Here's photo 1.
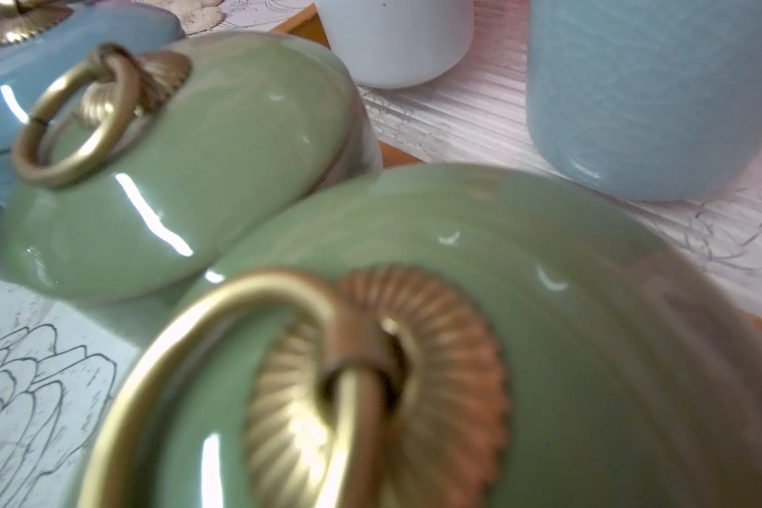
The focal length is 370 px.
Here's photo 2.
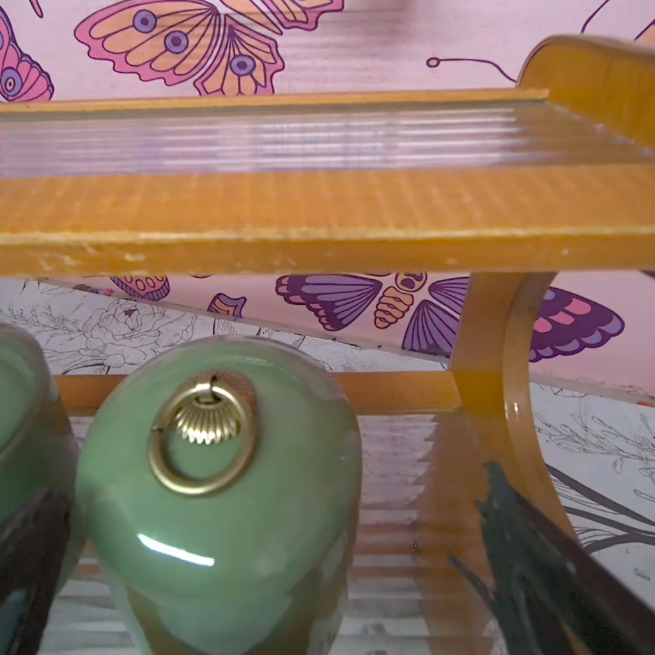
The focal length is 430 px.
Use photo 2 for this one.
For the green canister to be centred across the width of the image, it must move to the right.
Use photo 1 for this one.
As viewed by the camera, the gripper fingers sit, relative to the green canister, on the left.
